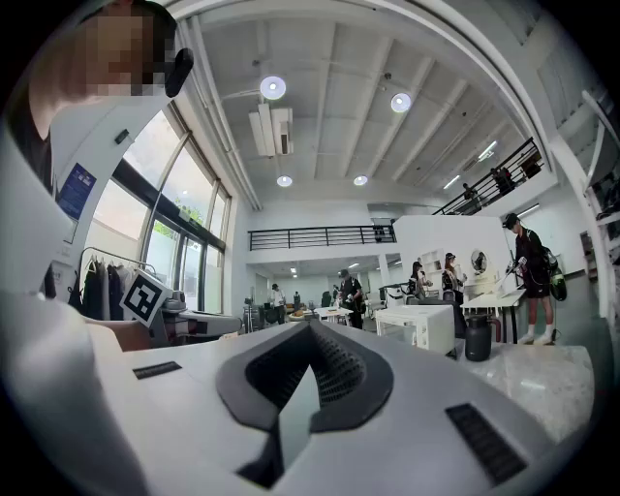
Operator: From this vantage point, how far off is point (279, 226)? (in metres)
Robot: 5.60
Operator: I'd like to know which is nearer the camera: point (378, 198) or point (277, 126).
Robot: point (277, 126)
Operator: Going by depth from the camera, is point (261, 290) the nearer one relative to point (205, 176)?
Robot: No.
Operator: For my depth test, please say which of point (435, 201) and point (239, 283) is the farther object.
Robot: point (435, 201)
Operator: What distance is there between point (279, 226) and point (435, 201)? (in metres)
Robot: 8.30
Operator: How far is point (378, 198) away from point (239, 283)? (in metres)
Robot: 6.67
